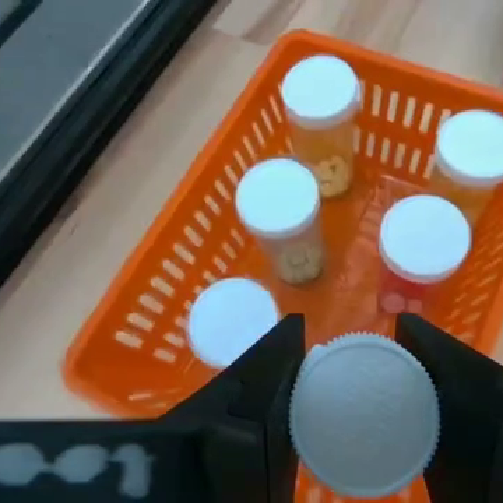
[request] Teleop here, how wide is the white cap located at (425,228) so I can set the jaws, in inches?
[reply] 1.0
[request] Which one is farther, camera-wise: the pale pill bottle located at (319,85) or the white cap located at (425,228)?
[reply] pale pill bottle
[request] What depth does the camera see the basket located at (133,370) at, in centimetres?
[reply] 15.6
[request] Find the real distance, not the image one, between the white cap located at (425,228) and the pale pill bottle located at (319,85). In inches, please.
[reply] 2.5
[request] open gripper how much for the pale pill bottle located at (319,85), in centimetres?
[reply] 2.2
